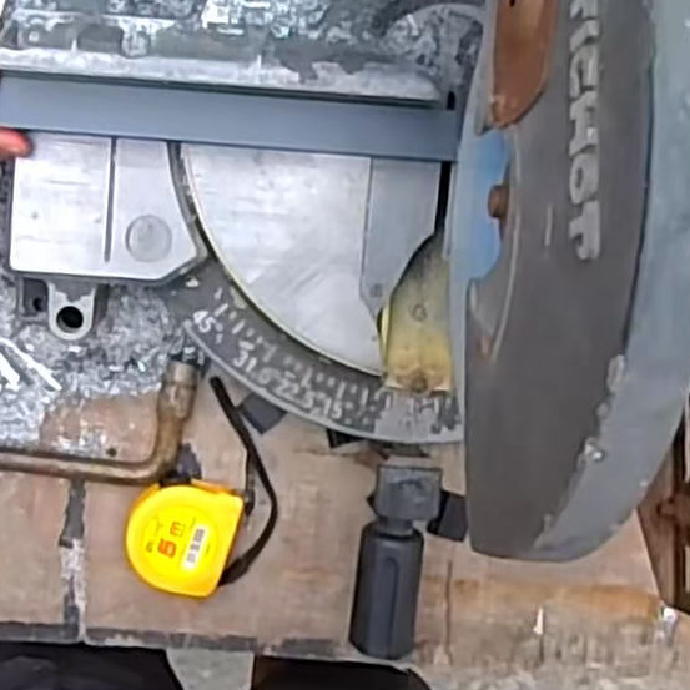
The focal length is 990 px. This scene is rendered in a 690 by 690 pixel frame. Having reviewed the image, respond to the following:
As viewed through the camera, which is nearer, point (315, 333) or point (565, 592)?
point (315, 333)

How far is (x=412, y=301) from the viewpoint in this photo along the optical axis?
58.9 cm

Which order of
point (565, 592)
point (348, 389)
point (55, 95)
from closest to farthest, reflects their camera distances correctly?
1. point (55, 95)
2. point (348, 389)
3. point (565, 592)

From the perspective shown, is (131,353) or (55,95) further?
(131,353)

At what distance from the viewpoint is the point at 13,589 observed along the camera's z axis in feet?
2.07

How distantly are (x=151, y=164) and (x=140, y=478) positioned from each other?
0.669 ft

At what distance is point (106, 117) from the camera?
0.52 m

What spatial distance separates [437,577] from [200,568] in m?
0.16

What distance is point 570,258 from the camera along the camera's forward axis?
308 millimetres

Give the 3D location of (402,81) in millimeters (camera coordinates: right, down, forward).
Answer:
(27, -128, 481)

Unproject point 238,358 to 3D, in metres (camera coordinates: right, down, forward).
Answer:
(-0.063, 0.008, 0.579)

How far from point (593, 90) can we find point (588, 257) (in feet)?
0.17

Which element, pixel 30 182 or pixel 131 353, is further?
pixel 131 353

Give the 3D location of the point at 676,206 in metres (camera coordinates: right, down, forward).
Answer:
(0.086, -0.037, 0.269)

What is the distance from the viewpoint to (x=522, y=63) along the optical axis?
36.0cm

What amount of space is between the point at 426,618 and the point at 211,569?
14.9 cm

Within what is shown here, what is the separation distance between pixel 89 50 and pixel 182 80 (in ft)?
0.16

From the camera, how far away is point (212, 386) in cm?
62.5

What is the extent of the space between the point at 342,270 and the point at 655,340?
0.963 feet

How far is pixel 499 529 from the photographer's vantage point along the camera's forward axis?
1.227 ft

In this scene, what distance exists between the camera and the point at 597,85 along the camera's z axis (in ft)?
0.98

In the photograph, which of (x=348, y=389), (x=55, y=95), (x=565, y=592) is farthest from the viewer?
(x=565, y=592)

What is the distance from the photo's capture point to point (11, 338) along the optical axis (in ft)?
2.02
